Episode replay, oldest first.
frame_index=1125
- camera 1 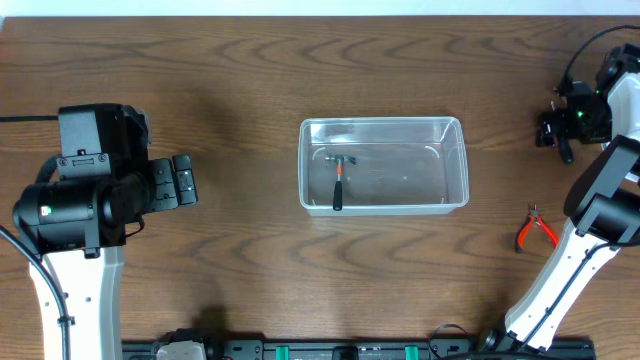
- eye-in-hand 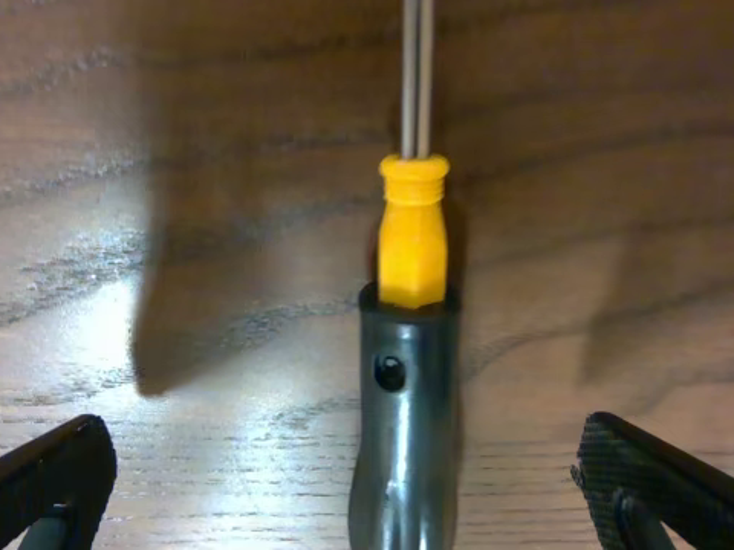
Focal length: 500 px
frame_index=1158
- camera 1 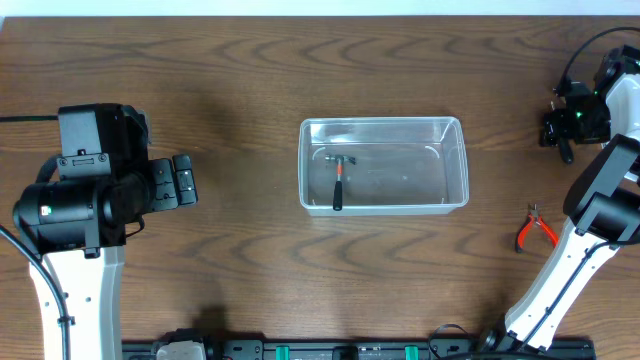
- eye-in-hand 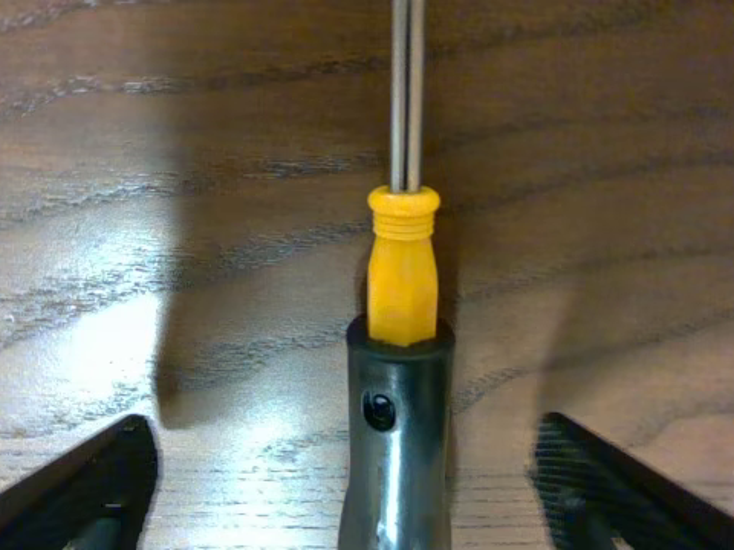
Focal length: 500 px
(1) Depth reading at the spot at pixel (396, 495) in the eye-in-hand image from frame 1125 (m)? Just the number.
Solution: 0.094
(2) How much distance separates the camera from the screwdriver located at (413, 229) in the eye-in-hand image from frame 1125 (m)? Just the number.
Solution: 0.079
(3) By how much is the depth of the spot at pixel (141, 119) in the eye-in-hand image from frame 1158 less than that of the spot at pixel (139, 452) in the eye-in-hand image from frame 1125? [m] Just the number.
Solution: 0.035
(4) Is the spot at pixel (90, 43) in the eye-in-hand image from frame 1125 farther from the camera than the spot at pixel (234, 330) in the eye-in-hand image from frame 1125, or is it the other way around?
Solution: spot at pixel (234, 330) in the eye-in-hand image from frame 1125
